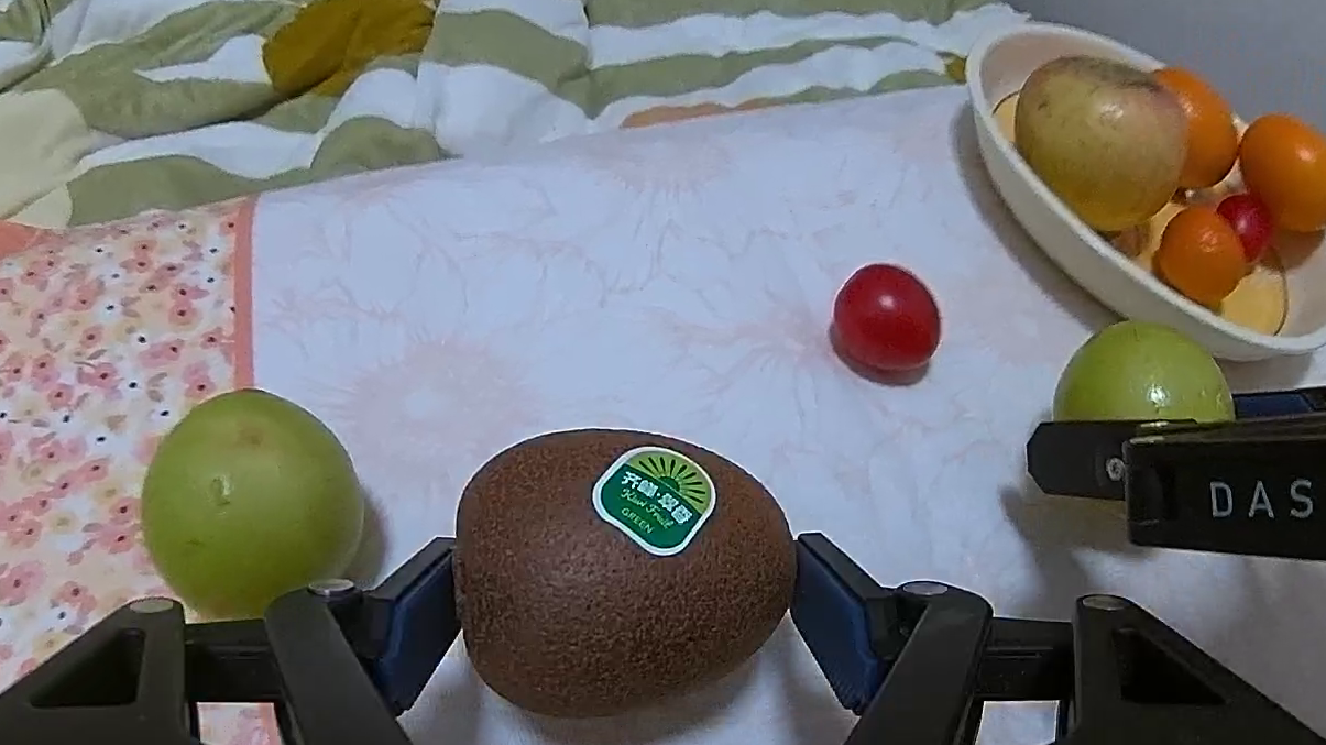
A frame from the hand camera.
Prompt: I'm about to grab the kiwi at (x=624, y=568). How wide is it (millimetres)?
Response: 58 mm

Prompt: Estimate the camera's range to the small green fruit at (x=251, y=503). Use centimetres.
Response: 15 cm

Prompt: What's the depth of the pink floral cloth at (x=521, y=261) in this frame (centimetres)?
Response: 25 cm

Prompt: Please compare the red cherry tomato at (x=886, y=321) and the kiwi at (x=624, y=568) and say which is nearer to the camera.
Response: The kiwi

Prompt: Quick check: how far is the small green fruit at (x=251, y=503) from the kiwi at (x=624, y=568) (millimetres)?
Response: 80 mm

